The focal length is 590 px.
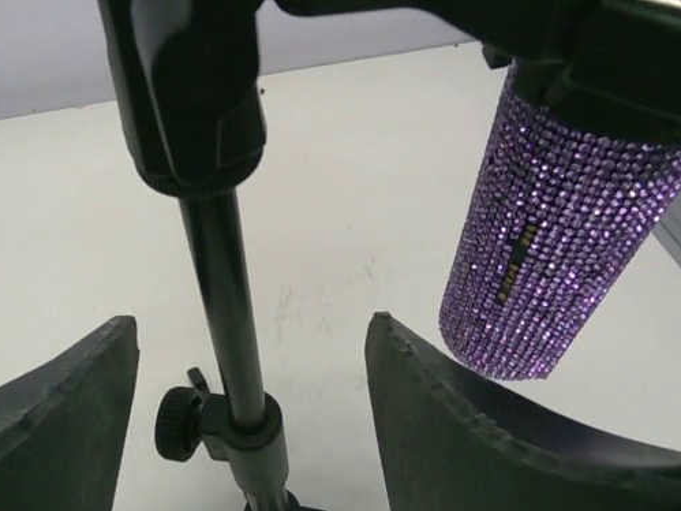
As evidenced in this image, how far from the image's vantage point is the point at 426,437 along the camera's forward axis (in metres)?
0.101

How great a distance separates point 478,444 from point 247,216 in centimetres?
36.9

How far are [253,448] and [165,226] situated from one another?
0.979 feet

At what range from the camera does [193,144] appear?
0.228ft

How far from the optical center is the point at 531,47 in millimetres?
73

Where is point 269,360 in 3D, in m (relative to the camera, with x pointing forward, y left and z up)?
(0.354, 0.043, -0.063)

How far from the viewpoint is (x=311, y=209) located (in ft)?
1.440

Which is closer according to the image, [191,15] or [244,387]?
[191,15]

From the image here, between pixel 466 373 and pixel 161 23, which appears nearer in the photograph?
pixel 161 23

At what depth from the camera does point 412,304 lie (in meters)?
0.383

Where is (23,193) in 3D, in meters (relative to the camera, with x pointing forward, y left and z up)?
(0.450, 0.258, 0.051)

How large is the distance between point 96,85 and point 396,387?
528mm

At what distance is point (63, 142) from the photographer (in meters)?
0.492

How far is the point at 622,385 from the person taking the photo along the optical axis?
348mm

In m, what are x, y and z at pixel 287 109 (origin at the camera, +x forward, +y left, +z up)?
(0.522, 0.048, 0.129)

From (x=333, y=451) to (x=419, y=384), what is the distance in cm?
22.8

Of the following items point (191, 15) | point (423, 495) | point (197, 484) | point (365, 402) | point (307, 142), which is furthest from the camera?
point (307, 142)

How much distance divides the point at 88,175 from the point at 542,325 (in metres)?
0.412

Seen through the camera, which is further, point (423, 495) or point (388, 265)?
point (388, 265)

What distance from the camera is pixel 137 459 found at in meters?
0.310

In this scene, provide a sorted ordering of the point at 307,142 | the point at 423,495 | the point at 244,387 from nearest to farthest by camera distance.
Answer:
the point at 423,495 < the point at 244,387 < the point at 307,142

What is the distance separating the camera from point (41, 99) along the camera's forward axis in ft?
1.774

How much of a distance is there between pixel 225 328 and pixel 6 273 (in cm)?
34.7
